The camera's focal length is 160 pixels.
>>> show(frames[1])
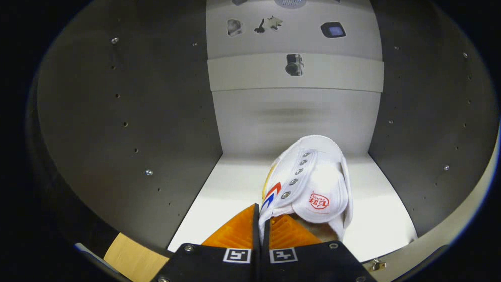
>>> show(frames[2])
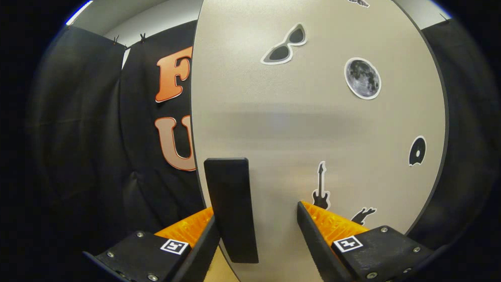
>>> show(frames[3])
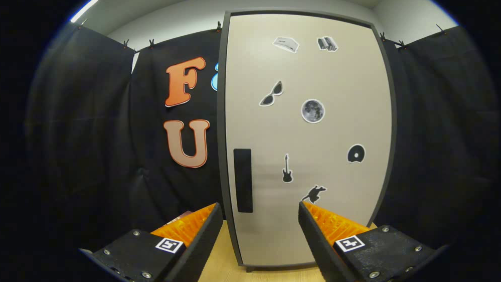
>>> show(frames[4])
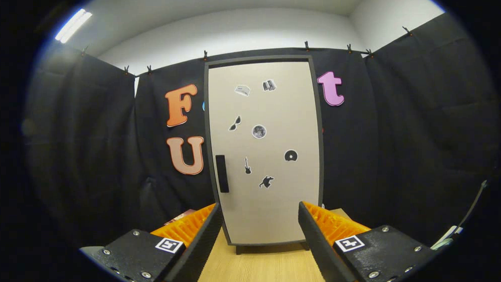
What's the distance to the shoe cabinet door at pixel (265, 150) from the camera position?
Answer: Close to 51.7 centimetres.
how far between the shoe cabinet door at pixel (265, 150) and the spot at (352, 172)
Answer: 84.9 centimetres or so.
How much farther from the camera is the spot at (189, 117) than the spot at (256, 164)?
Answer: 58.3 centimetres behind.
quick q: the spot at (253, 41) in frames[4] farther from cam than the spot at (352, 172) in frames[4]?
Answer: Yes
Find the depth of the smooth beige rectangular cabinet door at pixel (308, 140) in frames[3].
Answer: The depth is 28.6 centimetres.
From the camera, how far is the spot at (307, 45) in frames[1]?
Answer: About 22.6 centimetres.
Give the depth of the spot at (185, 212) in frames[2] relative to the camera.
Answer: The camera is 87.8 centimetres from the spot at (185, 212) in frames[2].
